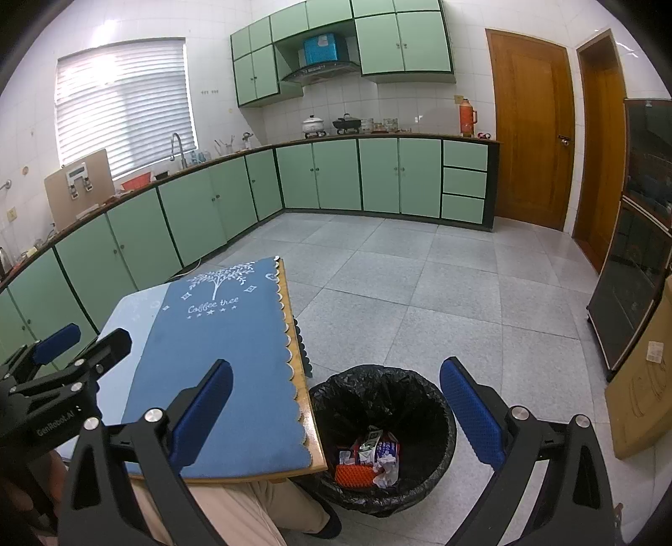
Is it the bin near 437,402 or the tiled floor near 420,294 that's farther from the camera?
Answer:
the tiled floor
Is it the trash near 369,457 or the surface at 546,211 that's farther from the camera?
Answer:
the surface at 546,211
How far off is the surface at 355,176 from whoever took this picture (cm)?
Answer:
220.3 cm
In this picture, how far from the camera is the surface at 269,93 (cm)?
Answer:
211.5 cm
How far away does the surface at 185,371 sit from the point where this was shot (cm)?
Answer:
38.6 cm
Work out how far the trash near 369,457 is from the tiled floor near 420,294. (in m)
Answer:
0.947 m
